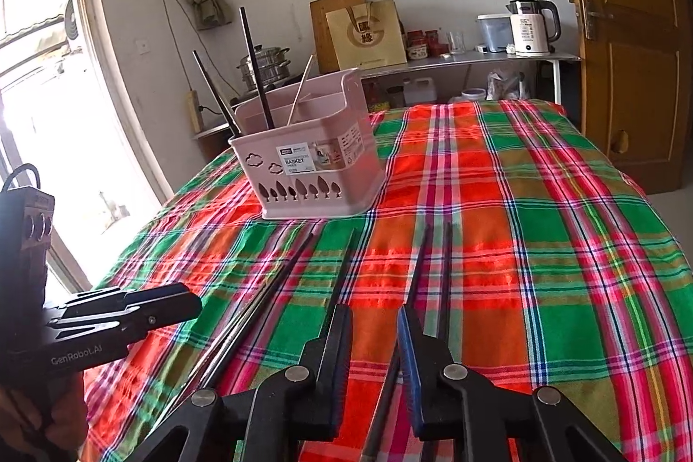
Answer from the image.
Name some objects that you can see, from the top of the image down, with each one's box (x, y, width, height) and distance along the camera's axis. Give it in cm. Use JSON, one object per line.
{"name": "clear plastic container", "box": [477, 13, 37, 39], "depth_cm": 105.9}
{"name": "stainless steel pot", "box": [237, 45, 53, 46], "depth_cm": 127.3}
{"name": "pink plastic basket", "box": [229, 69, 155, 150], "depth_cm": 29.4}
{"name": "clear plastic container", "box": [403, 77, 34, 30], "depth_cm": 139.7}
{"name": "clear plastic container", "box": [462, 88, 25, 13], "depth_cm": 135.9}
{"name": "black chopstick", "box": [319, 228, 39, 109], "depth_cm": 28.4}

